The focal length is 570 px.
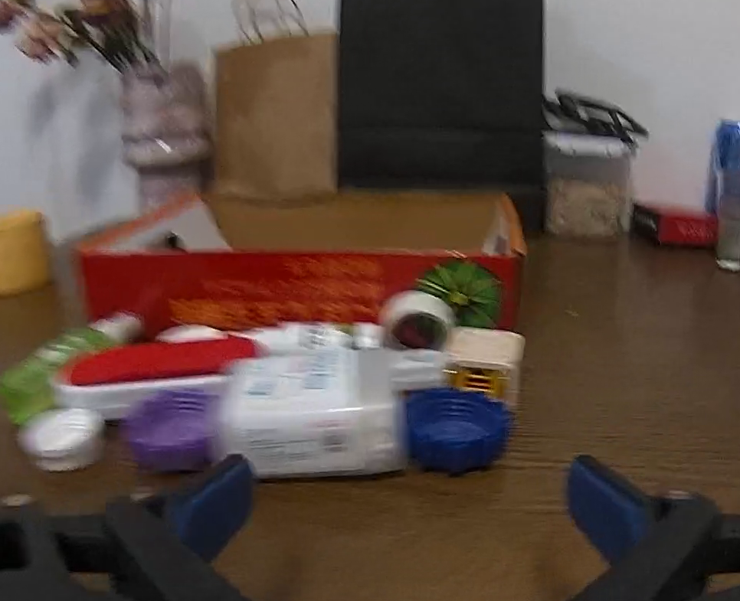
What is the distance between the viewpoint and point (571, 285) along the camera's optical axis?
504mm

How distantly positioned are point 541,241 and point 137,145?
56.8cm

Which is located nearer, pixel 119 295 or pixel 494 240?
pixel 119 295

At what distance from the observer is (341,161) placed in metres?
0.70

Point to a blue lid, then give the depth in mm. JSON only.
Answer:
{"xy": [459, 431], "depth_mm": 252}

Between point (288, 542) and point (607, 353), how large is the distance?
0.26m

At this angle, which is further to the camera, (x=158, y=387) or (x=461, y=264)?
(x=461, y=264)

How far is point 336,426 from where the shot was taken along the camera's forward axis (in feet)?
0.79

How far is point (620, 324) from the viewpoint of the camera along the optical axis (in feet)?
1.37

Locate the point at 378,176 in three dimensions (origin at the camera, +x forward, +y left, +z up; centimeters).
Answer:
(69.7, -0.9, 15.4)

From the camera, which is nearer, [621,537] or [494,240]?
[621,537]

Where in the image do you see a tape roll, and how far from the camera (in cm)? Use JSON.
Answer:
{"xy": [417, 321], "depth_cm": 35.2}

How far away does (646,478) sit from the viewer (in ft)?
0.80

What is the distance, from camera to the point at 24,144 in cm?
95.8

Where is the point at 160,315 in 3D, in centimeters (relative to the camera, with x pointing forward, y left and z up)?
(39.6, 15.3, -1.0)

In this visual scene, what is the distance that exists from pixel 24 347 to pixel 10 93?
0.81 m

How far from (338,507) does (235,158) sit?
0.65 meters

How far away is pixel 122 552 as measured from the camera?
0.243 feet

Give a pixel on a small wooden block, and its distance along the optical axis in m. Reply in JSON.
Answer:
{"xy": [486, 362], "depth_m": 0.298}

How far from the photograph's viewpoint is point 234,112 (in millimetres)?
780
